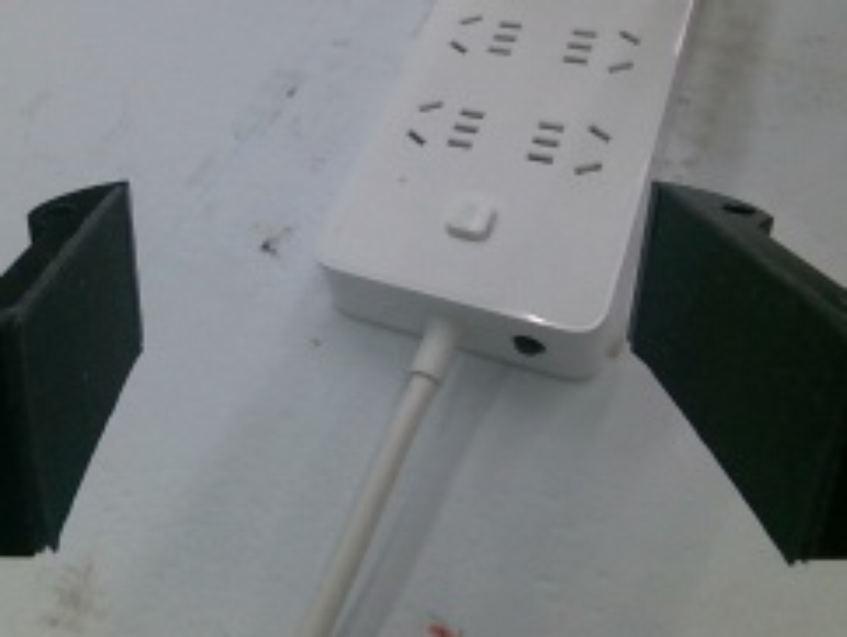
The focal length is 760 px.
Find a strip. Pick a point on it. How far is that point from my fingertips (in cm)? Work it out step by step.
Where the fingertips would meet: pixel (383, 274), depth ≈ 11.4 cm
Strip: pixel (554, 103), depth ≈ 24.1 cm
Ahead = object depth − fingertip depth = 24.1 − 11.4 = 12.7 cm
Right of the fingertips ≈ 6.5 cm
Down from the fingertips ≈ -4.6 cm
Straight-line distance = √(ahead² + right² + down²) = √(12.7² + 6.5² + (-4.6)²) = 15.0 cm
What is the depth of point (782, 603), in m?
0.176
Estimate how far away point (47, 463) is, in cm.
7.9
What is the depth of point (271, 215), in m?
0.281
